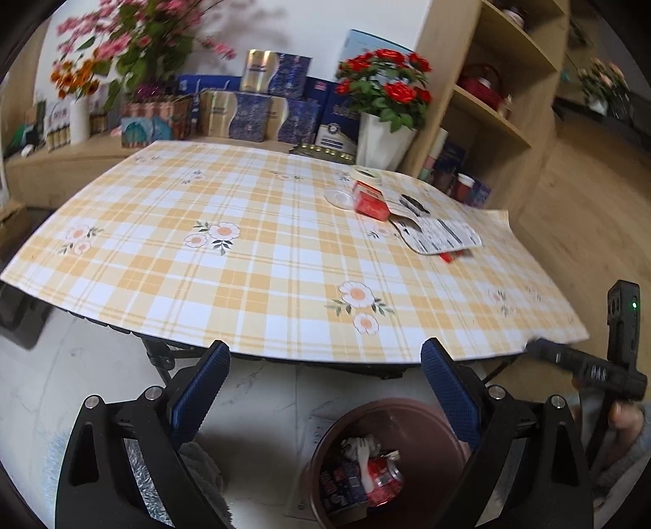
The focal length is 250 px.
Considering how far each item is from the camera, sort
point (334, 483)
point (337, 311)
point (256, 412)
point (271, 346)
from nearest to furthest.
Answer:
point (271, 346) → point (337, 311) → point (334, 483) → point (256, 412)

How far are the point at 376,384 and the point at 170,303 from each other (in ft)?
2.270

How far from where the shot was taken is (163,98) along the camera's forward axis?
589mm

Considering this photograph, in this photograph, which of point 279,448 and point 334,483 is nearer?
point 334,483

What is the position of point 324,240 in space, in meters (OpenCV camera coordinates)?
(0.002, -0.039, 0.325)

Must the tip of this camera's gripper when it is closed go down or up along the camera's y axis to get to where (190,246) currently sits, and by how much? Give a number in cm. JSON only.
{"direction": "up", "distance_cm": 6.1}

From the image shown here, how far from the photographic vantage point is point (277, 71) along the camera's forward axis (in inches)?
23.92

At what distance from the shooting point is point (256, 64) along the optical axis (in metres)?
0.578

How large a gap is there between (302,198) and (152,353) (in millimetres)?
346

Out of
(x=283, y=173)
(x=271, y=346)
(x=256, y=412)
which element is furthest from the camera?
(x=256, y=412)

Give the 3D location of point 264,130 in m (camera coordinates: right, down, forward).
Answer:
(-0.199, -0.473, 0.734)

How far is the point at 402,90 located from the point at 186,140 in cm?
66.0

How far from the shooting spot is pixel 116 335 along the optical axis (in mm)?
559

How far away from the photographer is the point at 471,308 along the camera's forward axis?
0.996ft

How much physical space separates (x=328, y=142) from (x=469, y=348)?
84.6 centimetres

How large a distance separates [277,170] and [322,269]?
0.998 ft

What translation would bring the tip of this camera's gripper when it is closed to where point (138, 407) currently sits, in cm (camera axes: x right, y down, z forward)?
(-5.9, 0.9, -7.6)

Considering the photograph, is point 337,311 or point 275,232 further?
point 275,232

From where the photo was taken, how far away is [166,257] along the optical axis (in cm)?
22.5

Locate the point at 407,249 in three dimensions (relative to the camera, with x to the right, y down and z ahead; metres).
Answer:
(0.129, -0.032, 0.371)

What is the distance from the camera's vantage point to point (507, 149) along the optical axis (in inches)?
27.91

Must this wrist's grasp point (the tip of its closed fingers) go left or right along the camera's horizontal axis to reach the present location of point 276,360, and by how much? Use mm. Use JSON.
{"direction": "left", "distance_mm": 37}

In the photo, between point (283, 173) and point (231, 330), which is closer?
point (231, 330)

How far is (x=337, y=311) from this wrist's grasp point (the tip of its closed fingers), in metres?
0.110

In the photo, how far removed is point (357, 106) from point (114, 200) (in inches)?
25.31

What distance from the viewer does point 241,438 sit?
0.496 meters

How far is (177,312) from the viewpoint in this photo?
18.5 cm
